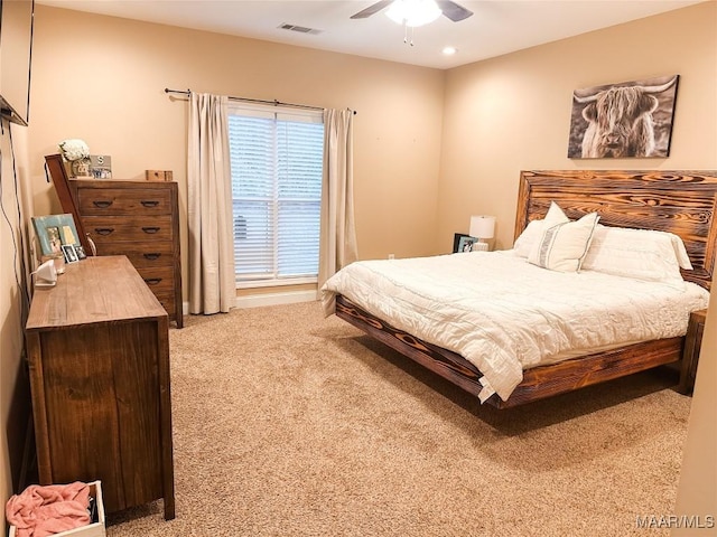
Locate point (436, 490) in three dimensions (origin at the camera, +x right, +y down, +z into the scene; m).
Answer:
(0.35, 1.00, 2.10)

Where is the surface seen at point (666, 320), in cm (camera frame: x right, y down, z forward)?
(200, 34, 304)

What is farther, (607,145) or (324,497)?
(607,145)

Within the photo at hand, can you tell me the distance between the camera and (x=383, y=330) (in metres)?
3.40

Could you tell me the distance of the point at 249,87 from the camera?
15.3 feet

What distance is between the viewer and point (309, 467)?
2.24m

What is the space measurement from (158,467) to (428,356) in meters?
1.66

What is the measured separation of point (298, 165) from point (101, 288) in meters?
3.26

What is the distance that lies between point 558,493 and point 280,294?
363 centimetres

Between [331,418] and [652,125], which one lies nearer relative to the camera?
[331,418]

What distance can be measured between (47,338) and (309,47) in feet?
13.7

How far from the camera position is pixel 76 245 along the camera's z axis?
9.11 ft

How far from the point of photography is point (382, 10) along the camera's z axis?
12.0 feet

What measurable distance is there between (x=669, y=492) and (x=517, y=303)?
1111 mm

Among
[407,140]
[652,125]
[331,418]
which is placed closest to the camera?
[331,418]

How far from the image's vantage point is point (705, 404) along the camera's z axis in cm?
95

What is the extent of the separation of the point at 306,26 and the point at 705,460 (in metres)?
4.29

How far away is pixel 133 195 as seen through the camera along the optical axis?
390 cm

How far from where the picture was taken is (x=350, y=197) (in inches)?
207

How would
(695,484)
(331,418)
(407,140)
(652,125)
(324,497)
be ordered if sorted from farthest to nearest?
(407,140) → (652,125) → (331,418) → (324,497) → (695,484)

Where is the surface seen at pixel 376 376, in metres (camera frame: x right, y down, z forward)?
(0.13, 0.77, 3.32)

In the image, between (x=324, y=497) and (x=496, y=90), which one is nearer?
(x=324, y=497)

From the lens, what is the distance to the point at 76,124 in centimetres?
402
